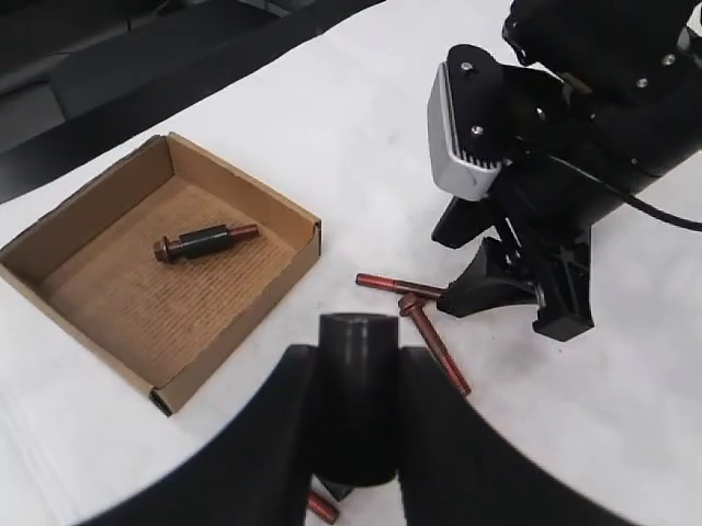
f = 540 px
Relative to the camera, the spot at (279, 487) sits at a depth of sixty-seven millimetres.
The camera is separated from the black sleeve @ (355, 415) by one hundred three millimetres.
The camera is separated from the spot at (251, 170) by four hundred fifty-one millimetres.
The spot at (279, 487) and the black sleeve @ (355, 415) are thirty-eight millimetres apart.
From the viewpoint of this photo, the spot at (388, 174) is four hundred forty-eight millimetres away.
In camera coordinates, the spot at (319, 294) has a depth of three hundred eighty millimetres.
